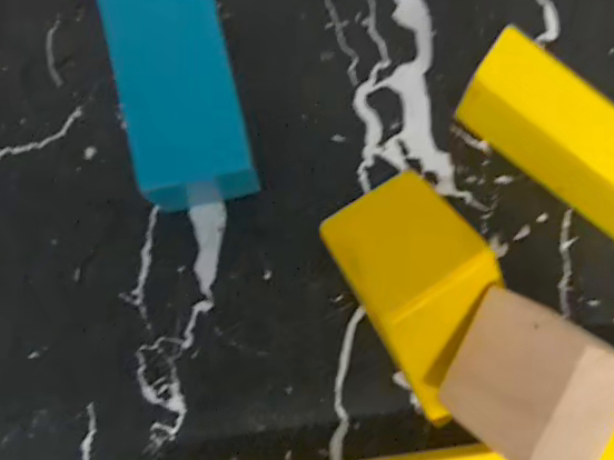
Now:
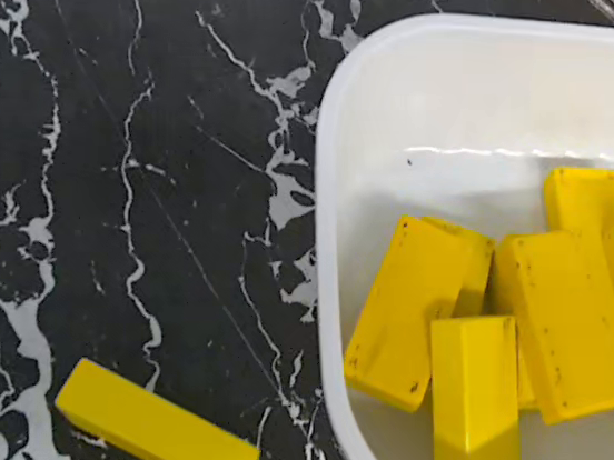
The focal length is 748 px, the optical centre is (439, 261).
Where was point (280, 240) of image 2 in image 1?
out of view
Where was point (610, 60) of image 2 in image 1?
out of view
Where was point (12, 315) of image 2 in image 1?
out of view
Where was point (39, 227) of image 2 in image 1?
out of view
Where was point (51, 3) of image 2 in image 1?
out of view
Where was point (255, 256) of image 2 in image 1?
out of view
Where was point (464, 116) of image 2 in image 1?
out of view
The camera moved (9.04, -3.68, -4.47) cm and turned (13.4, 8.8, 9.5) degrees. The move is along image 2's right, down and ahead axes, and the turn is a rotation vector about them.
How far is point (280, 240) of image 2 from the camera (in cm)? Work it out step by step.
Match in image 1: out of view, so can't triangulate
Estimated depth: about 28.3 cm
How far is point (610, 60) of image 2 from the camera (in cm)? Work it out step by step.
Match in image 1: out of view, so can't triangulate
Estimated depth: about 27.3 cm
